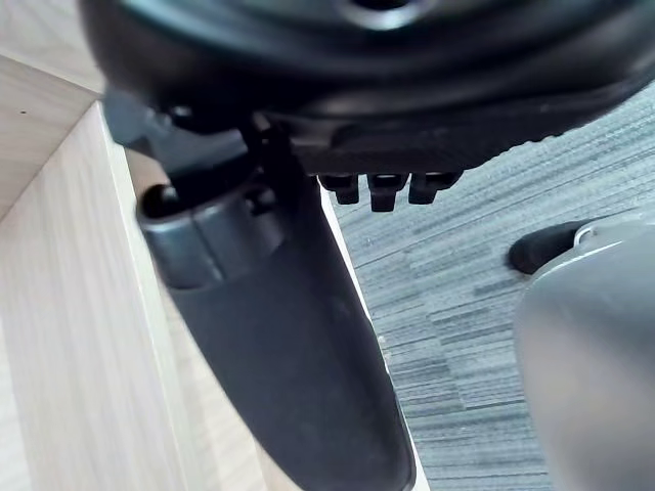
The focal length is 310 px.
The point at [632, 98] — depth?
Roughly 18.5 in
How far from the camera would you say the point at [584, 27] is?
Roughly 1.5 in
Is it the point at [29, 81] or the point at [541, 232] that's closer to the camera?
The point at [29, 81]
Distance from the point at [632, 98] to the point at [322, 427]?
Roughly 26.4 in
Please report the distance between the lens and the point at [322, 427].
Roughly 2.6 in
